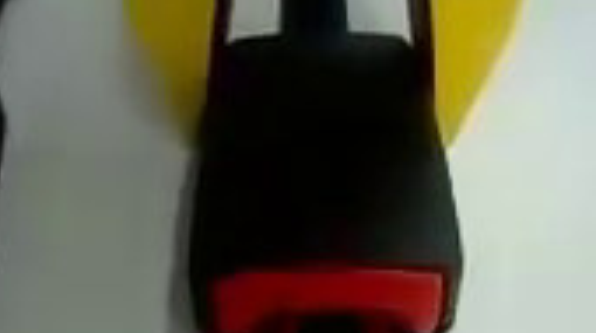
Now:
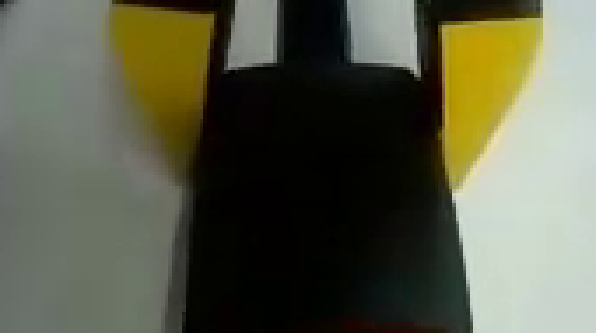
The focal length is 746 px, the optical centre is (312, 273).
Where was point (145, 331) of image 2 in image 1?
[152, 290]
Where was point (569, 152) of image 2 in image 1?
[554, 121]
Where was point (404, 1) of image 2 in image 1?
out of view
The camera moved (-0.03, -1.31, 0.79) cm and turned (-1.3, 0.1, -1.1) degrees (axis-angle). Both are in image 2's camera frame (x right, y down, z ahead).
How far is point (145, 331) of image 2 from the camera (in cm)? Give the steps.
Match in image 1: (152, 290)
Lens distortion: small
With the camera's turn undone = (152, 290) rotated by (1.3, -0.1, 1.1) degrees = (151, 270)
Disparity in y = 270 - 331 = -61 px
Pixels from centre = 270 - 273 = -3 px
Depth = (focal length * move down - pixels from centre * move ahead) / disparity = (746 * (-1.31) - (-3) * 0.79) / (-61) = (-977.26 - (-2.37)) / (-61) = -974.89 / (-61) = 16.0 cm
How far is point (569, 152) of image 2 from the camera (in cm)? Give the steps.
Match in image 1: (554, 121)
Lens distortion: too large to triangulate
Depth ~ 18.6 cm
